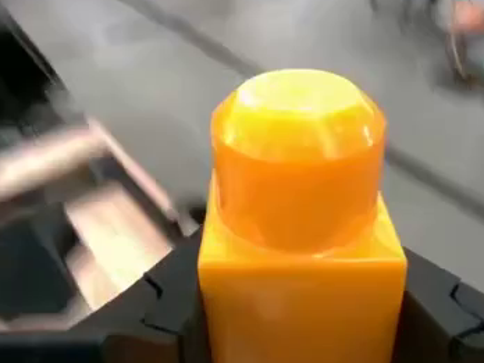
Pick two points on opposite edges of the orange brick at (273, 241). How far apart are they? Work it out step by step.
True size ≈ 3.2 cm
Endpoints: (202, 241), (399, 241)
Size in the image = 399 − 202 = 197 px
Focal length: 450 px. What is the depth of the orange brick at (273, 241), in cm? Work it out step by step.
Distance from the camera = focal length × true size / size in the image = 450 × 3.2 / 197 = 7.3 cm
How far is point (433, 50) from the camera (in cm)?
298.7
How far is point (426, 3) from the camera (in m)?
3.29
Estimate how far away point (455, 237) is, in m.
1.78
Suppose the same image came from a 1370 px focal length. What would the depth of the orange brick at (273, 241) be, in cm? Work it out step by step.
Distance from the camera = focal length × true size / size in the image = 1370 × 3.2 / 197 = 22.3 cm
